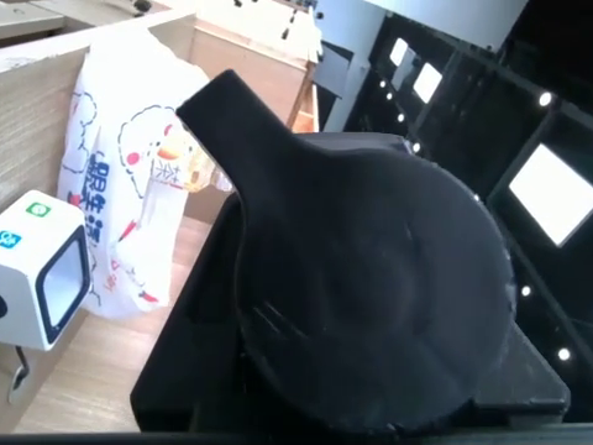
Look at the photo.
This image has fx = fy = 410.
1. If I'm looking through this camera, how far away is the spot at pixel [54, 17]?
approx. 49.5cm
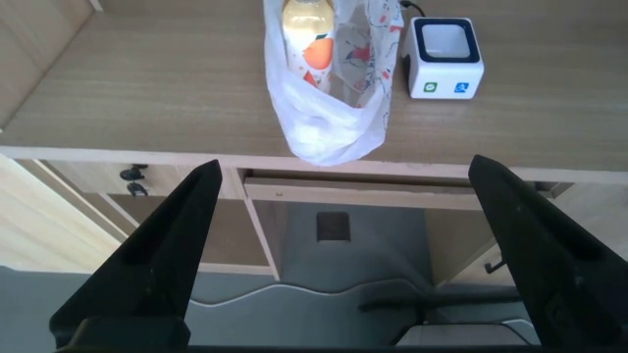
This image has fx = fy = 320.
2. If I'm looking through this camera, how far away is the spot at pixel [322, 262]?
approx. 105.5cm
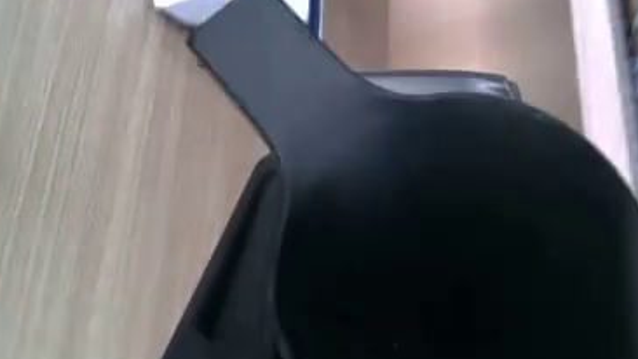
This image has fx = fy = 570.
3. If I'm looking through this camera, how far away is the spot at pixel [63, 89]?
approx. 32.4cm
